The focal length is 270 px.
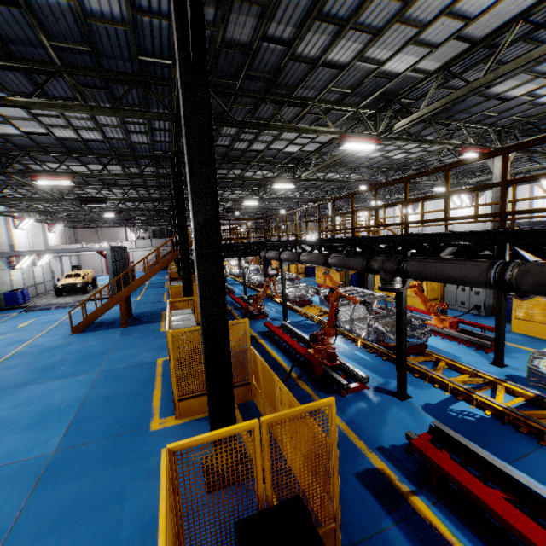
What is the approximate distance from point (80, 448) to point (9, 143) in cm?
1353

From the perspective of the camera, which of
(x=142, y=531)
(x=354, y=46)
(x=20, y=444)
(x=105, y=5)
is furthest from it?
(x=354, y=46)

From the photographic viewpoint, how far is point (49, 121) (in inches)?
407

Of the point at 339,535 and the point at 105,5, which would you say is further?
the point at 105,5

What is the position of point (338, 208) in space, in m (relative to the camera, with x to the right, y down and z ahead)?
(8.77, -8.66, 36.69)

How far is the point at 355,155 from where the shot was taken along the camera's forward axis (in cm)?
1702

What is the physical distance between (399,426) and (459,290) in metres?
11.1

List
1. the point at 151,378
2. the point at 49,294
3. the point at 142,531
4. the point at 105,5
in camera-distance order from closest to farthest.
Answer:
1. the point at 142,531
2. the point at 105,5
3. the point at 151,378
4. the point at 49,294

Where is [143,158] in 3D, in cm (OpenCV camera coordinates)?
(-697, -619, 1472)

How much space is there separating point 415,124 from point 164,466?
15.1 meters

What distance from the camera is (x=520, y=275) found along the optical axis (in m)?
3.93

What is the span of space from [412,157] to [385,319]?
44.8ft

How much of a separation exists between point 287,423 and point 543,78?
13.5 metres

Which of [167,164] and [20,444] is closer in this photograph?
[20,444]

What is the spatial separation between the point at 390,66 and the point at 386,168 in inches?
529

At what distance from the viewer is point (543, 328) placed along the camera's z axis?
1020 cm

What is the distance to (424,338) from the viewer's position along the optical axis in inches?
360

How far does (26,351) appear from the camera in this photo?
12.1m

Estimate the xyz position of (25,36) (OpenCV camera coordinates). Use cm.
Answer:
(-566, -541, 623)

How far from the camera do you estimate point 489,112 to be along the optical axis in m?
11.7

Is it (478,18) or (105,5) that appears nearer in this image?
(105,5)

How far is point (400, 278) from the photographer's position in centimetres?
639

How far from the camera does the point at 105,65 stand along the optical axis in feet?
24.2
